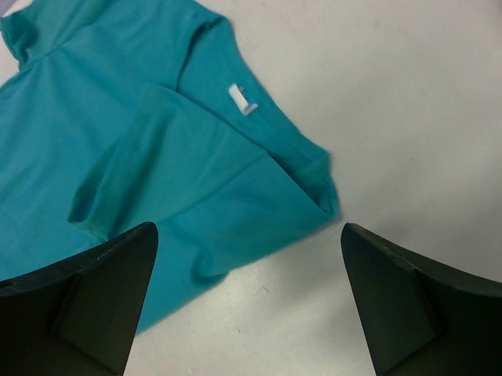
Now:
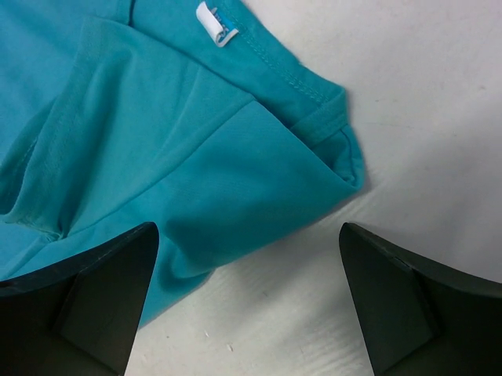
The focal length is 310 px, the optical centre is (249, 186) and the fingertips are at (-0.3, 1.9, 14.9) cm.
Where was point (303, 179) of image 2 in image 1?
[298, 210]
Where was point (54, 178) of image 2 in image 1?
[115, 198]
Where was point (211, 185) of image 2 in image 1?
[234, 210]
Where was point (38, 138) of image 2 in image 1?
[106, 168]
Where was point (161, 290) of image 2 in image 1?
[190, 284]
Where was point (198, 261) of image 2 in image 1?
[219, 264]
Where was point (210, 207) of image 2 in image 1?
[232, 225]
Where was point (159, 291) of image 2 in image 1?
[189, 286]
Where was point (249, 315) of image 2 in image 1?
[255, 307]
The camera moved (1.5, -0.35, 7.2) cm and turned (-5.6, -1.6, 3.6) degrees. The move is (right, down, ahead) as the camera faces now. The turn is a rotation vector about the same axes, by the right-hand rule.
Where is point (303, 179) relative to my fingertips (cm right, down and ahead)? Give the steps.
In image 1: (298, 210)
Lens distortion: small
Corrected for the turn = (298, 210) rotated by (5.6, 1.6, -3.6) degrees = (307, 176)
Shift in x = 307 - 303 = 4 px, too small to triangulate
Depth by eye: about 15.1 cm
Right of the camera = (x - centre x) * depth / focal length = (303 - 249) * 15.1 / 310 = 2.6 cm
Down from the camera = (y - centre y) * depth / focal length = (179 - 186) * 15.1 / 310 = -0.3 cm
From the fingertips = (right, down, depth) - fingertips = (2.6, -0.3, 15.1) - (-0.3, 1.9, 14.9) = (2.9, -2.2, 0.2) cm
Would the fingertips close on that exact spot? no
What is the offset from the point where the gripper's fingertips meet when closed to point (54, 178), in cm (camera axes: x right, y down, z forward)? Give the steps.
In image 1: (115, 198)
Lens distortion: small
Corrected for the turn = (115, 198) rotated by (5.6, 1.6, -3.6) degrees = (125, 176)
Shift in x = 125 - 54 = 71 px
Pixels from centre = 125 - 249 = -124 px
Depth = (focal length * move right - pixels from centre * move ahead) / shift = (310 * 1.5 - (-124) * 7.2) / 71 = (465 - (-892.8)) / 71 = 1357.8 / 71 = 19.1 cm
Right of the camera = (x - centre x) * depth / focal length = (54 - 249) * 19.1 / 310 = -12.0 cm
Down from the camera = (y - centre y) * depth / focal length = (178 - 186) * 19.1 / 310 = -0.5 cm
From the fingertips = (right, down, depth) - fingertips = (-12.0, -0.5, 19.1) - (-0.3, 1.9, 14.9) = (-11.7, -2.4, 4.2) cm
Would the fingertips close on that exact spot? no
